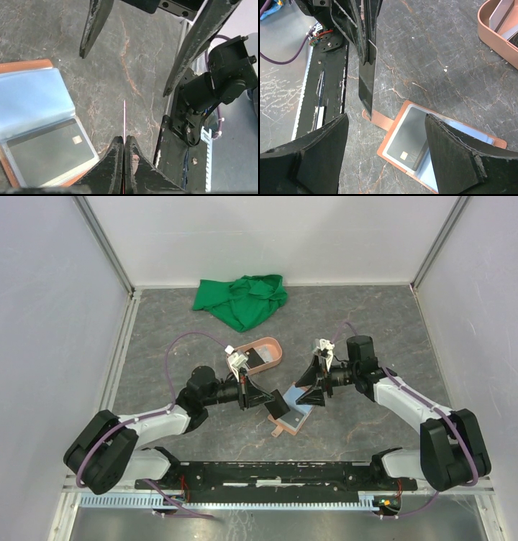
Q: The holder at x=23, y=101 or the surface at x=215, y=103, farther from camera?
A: The surface at x=215, y=103.
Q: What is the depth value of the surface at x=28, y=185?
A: 9.2 inches.
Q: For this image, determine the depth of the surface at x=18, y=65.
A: 11.7 inches.
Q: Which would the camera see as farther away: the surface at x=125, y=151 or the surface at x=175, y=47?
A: The surface at x=175, y=47.
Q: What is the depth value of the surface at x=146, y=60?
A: 19.3 inches.
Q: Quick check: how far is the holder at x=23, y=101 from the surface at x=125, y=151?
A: 7.5 inches.
